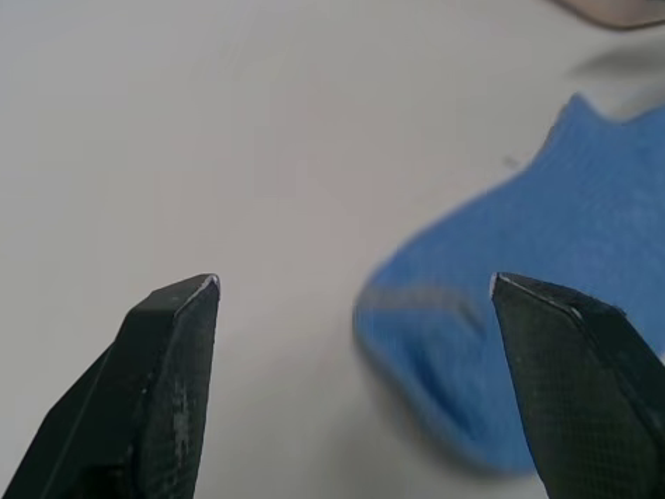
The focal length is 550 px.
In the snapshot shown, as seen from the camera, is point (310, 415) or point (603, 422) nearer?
point (603, 422)

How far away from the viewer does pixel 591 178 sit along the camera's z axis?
219 millimetres

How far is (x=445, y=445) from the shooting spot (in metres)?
0.139

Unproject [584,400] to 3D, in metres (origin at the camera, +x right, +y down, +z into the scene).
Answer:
(0.031, 0.019, 0.071)

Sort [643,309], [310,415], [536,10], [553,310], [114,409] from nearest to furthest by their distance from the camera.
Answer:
1. [114,409]
2. [553,310]
3. [310,415]
4. [643,309]
5. [536,10]

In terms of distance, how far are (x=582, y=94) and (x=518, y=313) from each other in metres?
0.222

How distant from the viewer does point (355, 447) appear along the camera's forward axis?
133 mm

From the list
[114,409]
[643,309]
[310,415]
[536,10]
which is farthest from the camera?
[536,10]

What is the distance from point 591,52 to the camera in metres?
0.316

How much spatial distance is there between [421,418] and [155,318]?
0.297ft

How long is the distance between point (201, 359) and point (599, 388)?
0.176ft

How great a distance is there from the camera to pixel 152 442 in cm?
6.1

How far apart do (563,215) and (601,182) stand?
0.031m

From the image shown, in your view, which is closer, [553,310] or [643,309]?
[553,310]

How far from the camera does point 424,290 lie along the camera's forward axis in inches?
6.50

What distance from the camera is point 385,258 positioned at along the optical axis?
18.0cm

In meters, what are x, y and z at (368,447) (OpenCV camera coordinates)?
(0.008, 0.047, 0.134)

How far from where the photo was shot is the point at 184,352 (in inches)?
2.93

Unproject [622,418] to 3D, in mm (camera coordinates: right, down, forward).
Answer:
(32, 19, 64)

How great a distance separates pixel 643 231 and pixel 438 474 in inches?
5.02

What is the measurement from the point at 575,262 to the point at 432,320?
6.1cm

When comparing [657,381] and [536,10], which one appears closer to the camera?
[657,381]

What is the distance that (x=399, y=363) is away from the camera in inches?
5.78
